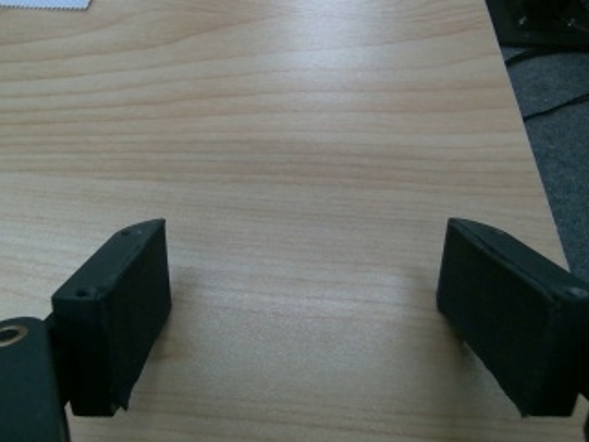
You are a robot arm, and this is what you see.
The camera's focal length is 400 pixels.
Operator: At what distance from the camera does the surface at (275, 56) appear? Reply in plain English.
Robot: That's 152 millimetres.
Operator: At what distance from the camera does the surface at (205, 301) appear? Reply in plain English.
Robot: That's 106 millimetres.
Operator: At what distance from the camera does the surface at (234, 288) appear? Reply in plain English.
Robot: That's 108 millimetres.
